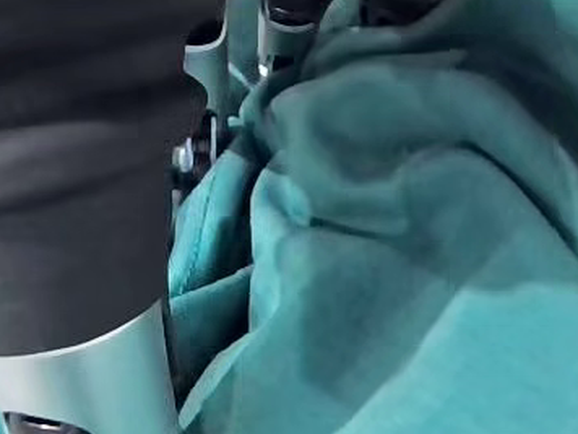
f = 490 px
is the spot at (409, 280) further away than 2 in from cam yes
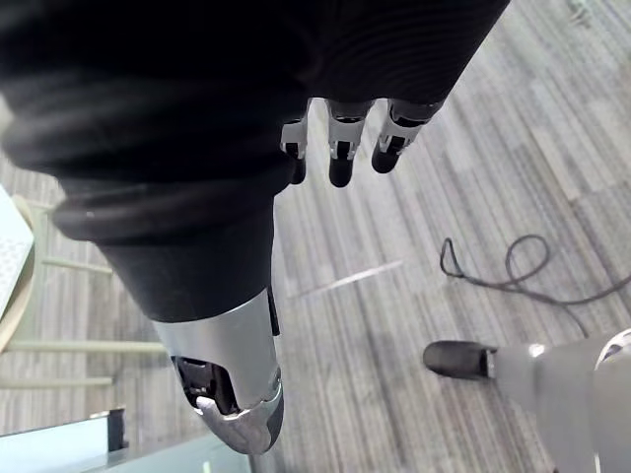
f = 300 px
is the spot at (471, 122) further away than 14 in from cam yes
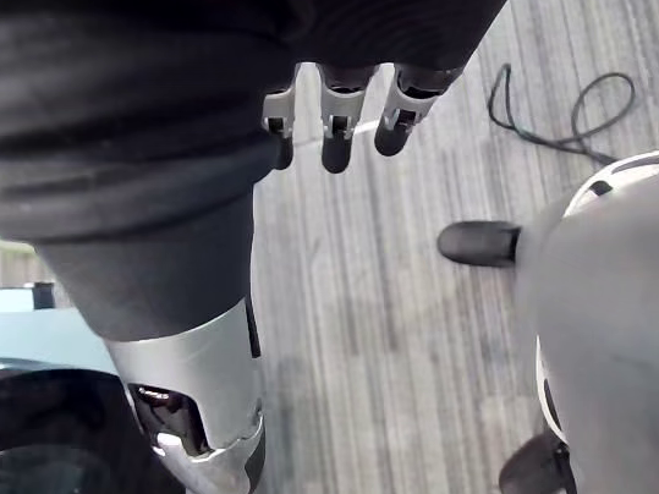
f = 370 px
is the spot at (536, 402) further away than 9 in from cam yes
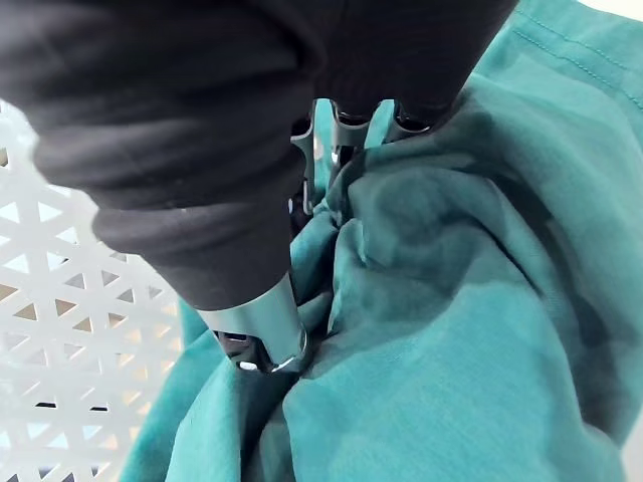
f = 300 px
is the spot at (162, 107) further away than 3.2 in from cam no
